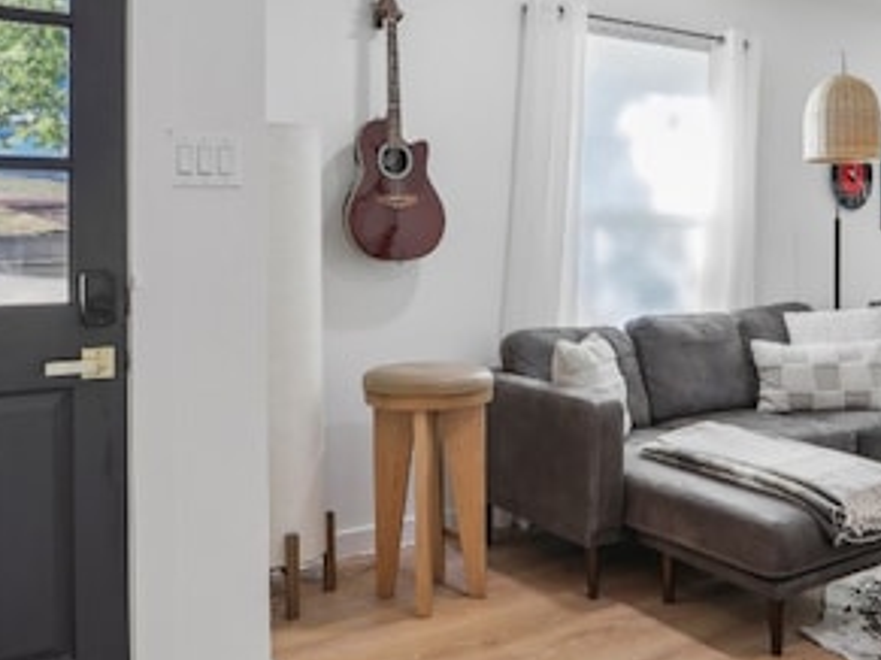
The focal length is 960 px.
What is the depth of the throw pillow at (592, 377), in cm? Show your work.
Edge pixels: (552, 358), (633, 416)
True size ≈ 37.6 cm
Size in the image = √((633 − 552)² + (416 − 358)²) = 100 px
Distance = focal length × true size ÷ size in the image = 960 × 37.6 ÷ 100 = 361.0 cm
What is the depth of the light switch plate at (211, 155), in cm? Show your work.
Edge pixels: (170, 159), (244, 159)
True size ≈ 18.2 cm
Size in the image = 244 − 170 = 74 px
Distance = focal length × true size ÷ size in the image = 960 × 18.2 ÷ 74 = 236.1 cm
